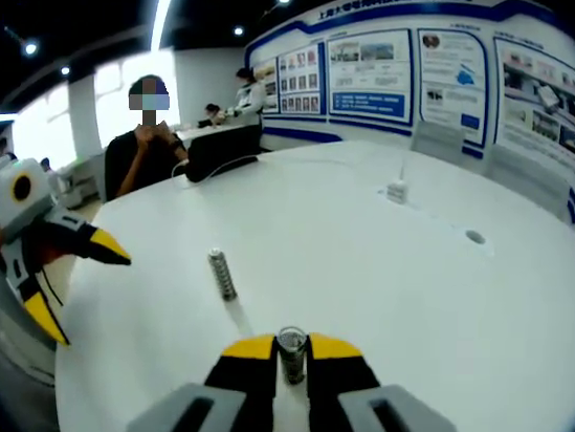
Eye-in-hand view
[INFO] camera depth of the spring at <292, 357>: 10.4 cm.
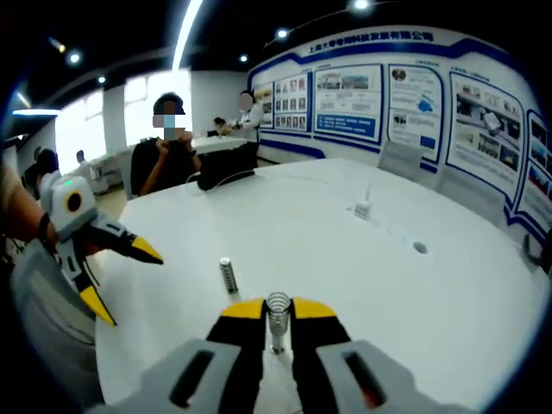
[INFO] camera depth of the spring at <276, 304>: 11.2 cm.
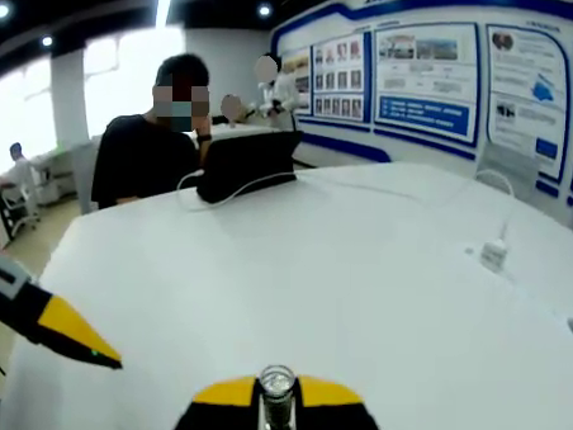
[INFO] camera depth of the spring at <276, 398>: 9.9 cm.
